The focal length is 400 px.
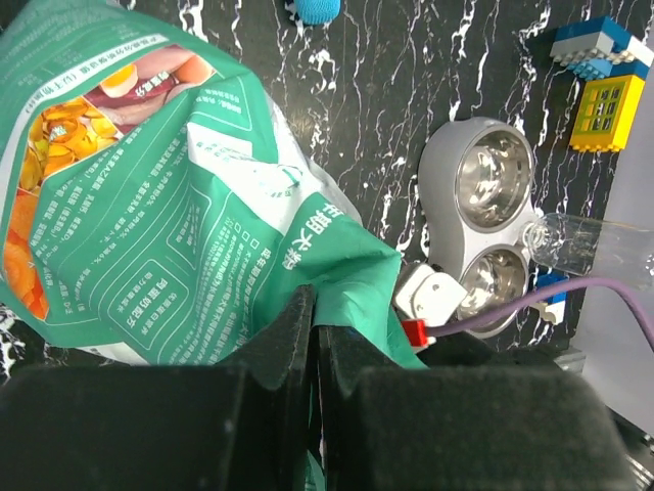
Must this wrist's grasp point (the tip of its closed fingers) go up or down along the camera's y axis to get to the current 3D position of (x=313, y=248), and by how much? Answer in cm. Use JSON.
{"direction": "up", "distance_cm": 1.8}

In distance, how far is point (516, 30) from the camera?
0.523m

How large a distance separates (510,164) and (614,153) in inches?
11.72

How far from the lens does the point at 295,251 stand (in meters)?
0.154

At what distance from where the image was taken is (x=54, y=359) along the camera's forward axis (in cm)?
37.7

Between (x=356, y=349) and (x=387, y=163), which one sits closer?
(x=356, y=349)

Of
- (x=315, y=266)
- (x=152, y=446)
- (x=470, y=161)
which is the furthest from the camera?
(x=470, y=161)

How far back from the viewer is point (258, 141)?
0.171m

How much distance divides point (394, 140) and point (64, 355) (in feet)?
1.379

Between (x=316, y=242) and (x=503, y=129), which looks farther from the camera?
(x=503, y=129)

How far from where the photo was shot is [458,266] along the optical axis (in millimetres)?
512

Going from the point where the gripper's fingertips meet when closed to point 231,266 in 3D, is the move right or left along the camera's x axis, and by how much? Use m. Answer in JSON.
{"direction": "left", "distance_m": 0.033}

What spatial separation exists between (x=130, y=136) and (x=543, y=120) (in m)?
0.597

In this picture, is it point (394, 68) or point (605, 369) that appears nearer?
point (394, 68)

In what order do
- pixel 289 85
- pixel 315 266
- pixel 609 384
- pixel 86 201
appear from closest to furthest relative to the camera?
pixel 315 266 < pixel 86 201 < pixel 289 85 < pixel 609 384

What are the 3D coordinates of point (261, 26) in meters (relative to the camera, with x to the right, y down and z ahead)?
(-0.057, -0.217, 0.386)

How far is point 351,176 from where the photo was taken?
468 mm

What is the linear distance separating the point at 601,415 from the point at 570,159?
28.50 inches

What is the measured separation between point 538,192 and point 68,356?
653 millimetres

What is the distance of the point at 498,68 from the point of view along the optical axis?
524mm

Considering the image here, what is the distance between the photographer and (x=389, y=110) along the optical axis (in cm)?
46.9

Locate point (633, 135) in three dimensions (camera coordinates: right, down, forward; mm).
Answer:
(543, -196, 685)

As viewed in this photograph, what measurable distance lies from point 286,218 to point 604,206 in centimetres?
74.9

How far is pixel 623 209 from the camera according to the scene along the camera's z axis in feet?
2.289

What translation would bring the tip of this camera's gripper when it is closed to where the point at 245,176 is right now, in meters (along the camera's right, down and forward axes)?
(-0.028, -0.047, 0.013)

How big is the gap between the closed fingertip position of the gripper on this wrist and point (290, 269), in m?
0.015

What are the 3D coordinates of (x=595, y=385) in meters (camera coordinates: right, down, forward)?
(0.535, 0.264, 0.767)
